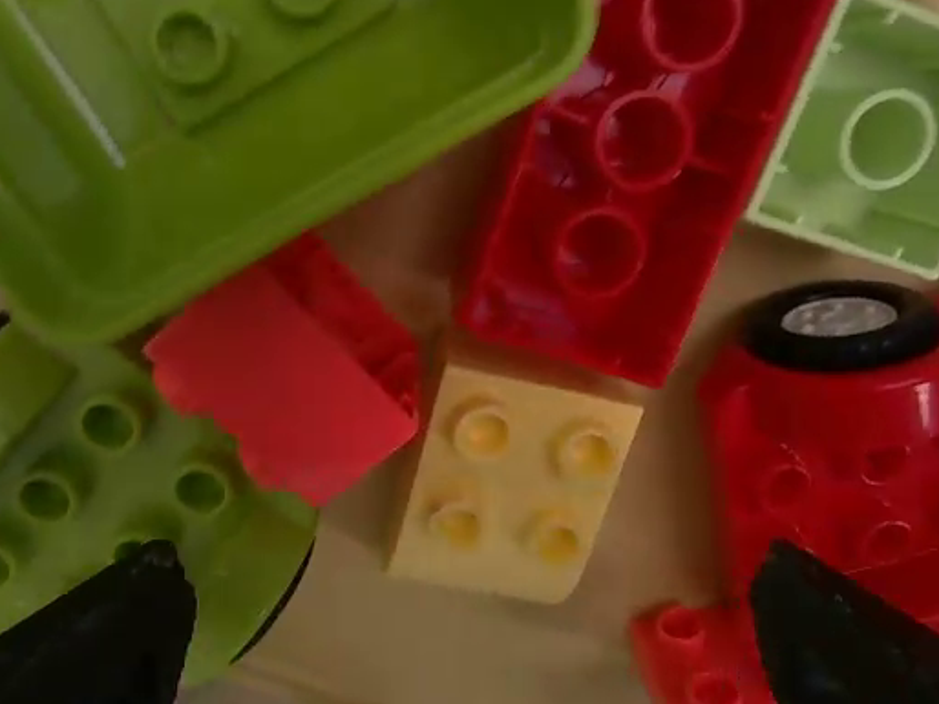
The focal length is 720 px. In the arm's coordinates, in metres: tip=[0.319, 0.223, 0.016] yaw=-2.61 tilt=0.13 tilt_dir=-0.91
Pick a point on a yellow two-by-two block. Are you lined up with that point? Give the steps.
Yellow two-by-two block: at (514, 485)
Going straight down, the gripper lands at: (468, 487)
Offset right in the image ≈ 0.007 m
Offset up in the image ≈ 0.000 m
Image right, in the arm's axes = (cos(yaw), sin(yaw)) = (cos(-2.61), sin(-2.61)) = (-0.862, -0.507)
Image up, in the arm's axes = (-sin(yaw), cos(yaw)) = (0.507, -0.862)
Move = offset right · image right + offset up · image up = 0.007 · (-0.862, -0.507) + 0.000 · (0.507, -0.862) = (-0.006, -0.004) m
Target = tip + move = (0.319, 0.223) + (-0.006, -0.004) = (0.313, 0.219) m
Distance to move = √((-0.006)² + (-0.004)²) = 0.007 m
Lined up (within 0.02 m)? 0.007 < 0.02, so yes
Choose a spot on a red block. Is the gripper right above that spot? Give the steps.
Red block: at (631, 154)
Going straight down, the gripper lands at: (468, 487)
Offset right in the image ≈ 0.022 m
Offset up in the image ≈ 0.053 m
Image right, in the arm's axes = (cos(yaw), sin(yaw)) = (cos(-2.61), sin(-2.61)) = (-0.862, -0.507)
Image up, in the arm's axes = (-sin(yaw), cos(yaw)) = (0.507, -0.862)
Move = offset right · image right + offset up · image up = 0.022 · (-0.862, -0.507) + 0.053 · (0.507, -0.862) = (0.008, -0.057) m
Target = tip + move = (0.319, 0.223) + (0.008, -0.057) = (0.327, 0.166) m
Distance to move = √(0.008² + (-0.057)²) = 0.058 m
Lined up (within 0.02 m)? 0.058 ≥ 0.02, so no
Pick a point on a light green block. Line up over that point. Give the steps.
Light green block: at (886, 134)
Going straight down, the gripper lands at: (468, 487)
Offset right in the image ≈ 0.059 m
Offset up in the image ≈ 0.056 m
Image right, in the arm's axes = (cos(yaw), sin(yaw)) = (cos(-2.61), sin(-2.61)) = (-0.862, -0.507)
Image up, in the arm's axes = (-sin(yaw), cos(yaw)) = (0.507, -0.862)
Move = offset right · image right + offset up · image up = 0.059 · (-0.862, -0.507) + 0.056 · (0.507, -0.862) = (-0.022, -0.078) m
Target = tip + move = (0.319, 0.223) + (-0.022, -0.078) = (0.297, 0.145) m
Distance to move = √((-0.022)² + (-0.078)²) = 0.081 m
Lined up already (within 0.02 m)? 0.081 ≥ 0.02, so no
